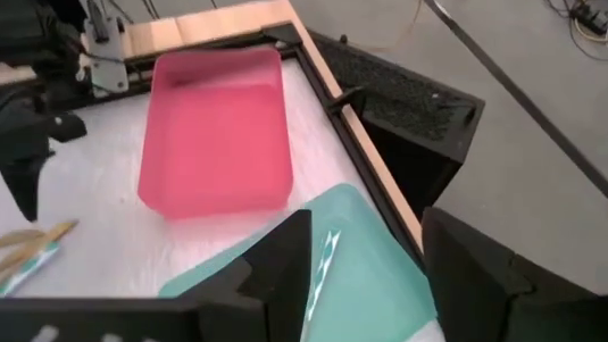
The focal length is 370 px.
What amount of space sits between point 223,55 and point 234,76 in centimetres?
4.5

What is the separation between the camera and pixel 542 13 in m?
2.269

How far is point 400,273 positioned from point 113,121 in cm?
48.2

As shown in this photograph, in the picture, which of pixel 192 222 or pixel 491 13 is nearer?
pixel 192 222

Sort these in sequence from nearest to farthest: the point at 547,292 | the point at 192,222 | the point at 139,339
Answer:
1. the point at 139,339
2. the point at 547,292
3. the point at 192,222

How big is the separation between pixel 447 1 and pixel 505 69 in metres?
0.654

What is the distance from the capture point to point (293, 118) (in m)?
0.599

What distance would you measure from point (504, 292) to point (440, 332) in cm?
43.4

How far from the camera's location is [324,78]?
64.9 cm

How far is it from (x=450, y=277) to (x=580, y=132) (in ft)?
6.974

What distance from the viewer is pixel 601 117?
1.784 meters

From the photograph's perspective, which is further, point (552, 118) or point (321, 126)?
point (552, 118)

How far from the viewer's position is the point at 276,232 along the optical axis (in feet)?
0.291

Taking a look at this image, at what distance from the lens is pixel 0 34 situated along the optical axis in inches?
17.85

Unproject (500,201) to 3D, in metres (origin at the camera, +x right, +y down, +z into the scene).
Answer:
(0.833, 0.130, 1.513)

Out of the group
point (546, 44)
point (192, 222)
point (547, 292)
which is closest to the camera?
point (547, 292)

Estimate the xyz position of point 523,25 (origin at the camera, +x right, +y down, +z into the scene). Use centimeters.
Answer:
(136.9, -90.9, 218.9)

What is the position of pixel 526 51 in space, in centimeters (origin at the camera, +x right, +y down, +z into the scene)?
(130.1, -69.8, 205.2)

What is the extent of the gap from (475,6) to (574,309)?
106.49 inches

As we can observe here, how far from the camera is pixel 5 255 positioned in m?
0.476

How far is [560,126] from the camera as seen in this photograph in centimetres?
174.9

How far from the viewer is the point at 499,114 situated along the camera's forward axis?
178.5 centimetres

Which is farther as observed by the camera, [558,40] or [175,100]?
[558,40]
